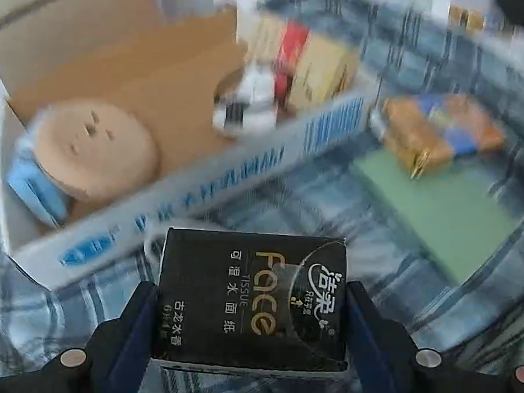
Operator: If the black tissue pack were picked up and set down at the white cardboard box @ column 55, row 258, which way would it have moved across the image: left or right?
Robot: Left
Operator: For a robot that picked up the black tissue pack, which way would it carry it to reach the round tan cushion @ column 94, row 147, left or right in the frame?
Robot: Left
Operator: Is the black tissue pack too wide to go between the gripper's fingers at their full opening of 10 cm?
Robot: No
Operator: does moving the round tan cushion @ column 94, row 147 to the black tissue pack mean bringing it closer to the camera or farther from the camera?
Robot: Closer
